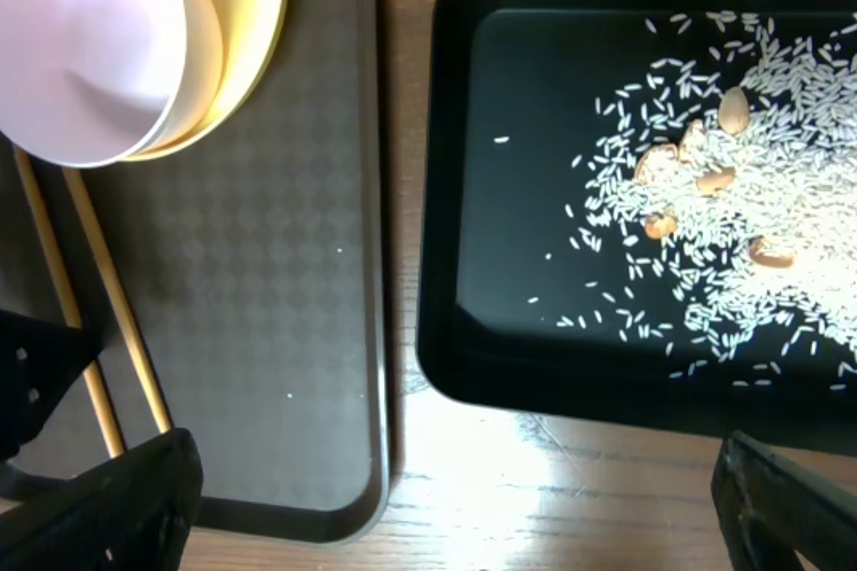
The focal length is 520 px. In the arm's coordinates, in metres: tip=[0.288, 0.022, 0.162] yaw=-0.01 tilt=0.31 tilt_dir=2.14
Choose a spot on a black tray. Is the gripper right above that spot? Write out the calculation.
Black tray: at (531, 55)
Where the gripper would land: (510, 298)
Error right in the picture ≈ 0.007 m
Error up in the picture ≈ 0.114 m
Picture right, in the arm's axes = (cos(yaw), sin(yaw)) = (cos(-0.01), sin(-0.01)) = (1.000, -0.010)
Picture up, in the arm's axes = (-sin(yaw), cos(yaw)) = (0.010, 1.000)
Move = error right × picture right + error up × picture up = 0.007 × (1.000, -0.010) + 0.114 × (0.010, 1.000) = (0.008, 0.114) m
Goal = tip + move = (0.288, 0.022) + (0.008, 0.114) = (0.296, 0.136) m
Distance to move = √(0.008² + 0.114²) = 0.114 m
Lined up (within 0.02 m)? 0.114 ≥ 0.02, so no
